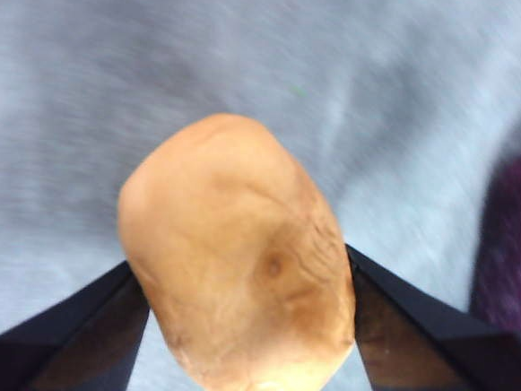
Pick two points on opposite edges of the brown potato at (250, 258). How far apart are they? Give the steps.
True span ≈ 5.0 cm
Edges: (151, 305), (334, 219)
Apparent span = √((334 − 151)² + (305 − 219)²) = 202 px
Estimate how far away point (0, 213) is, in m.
0.127
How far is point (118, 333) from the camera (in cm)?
10.0
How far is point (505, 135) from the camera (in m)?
0.178
